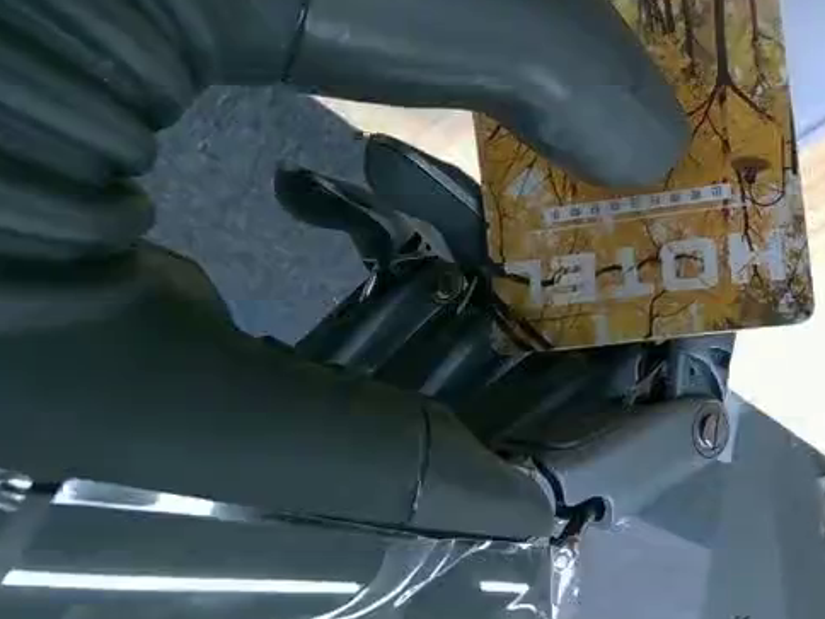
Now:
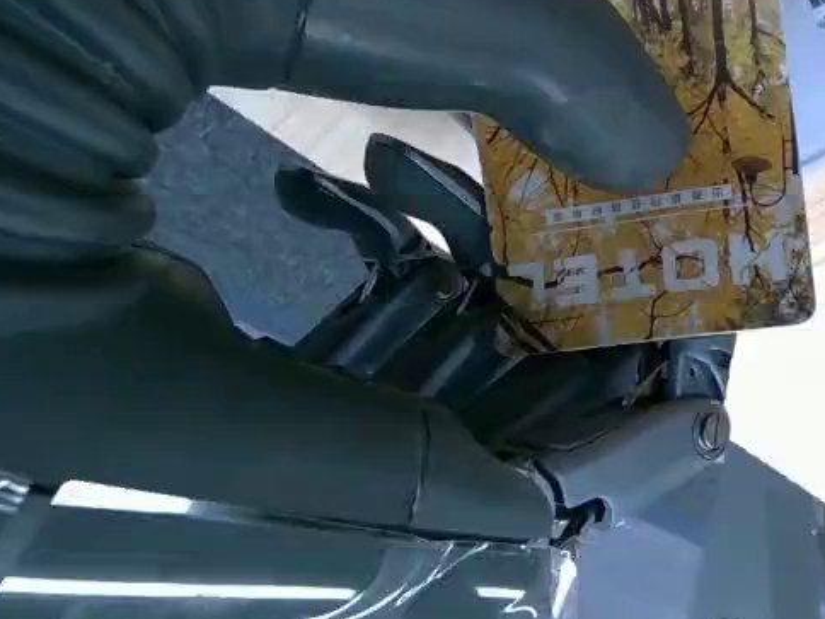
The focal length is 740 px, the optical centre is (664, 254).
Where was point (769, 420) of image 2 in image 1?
[794, 385]
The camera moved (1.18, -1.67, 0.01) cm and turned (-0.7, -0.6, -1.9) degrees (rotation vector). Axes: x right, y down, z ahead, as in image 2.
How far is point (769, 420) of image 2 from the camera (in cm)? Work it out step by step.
Same point in image 1: (794, 385)
Lens distortion: small
Without the rotation = (794, 385) rotated by (0.7, 0.6, 1.9) degrees = (797, 380)
Parallax in y = 380 - 420 = -40 px
Pixels from centre = 380 - 254 = 126 px
Depth = (focal length * move down - pixels from centre * move ahead) / parallax = (740 * (-1.67) - 126 * 0.01) / (-40) = (-1235.8 - 1.26) / (-40) = -1237.06 / (-40) = 30.9 cm
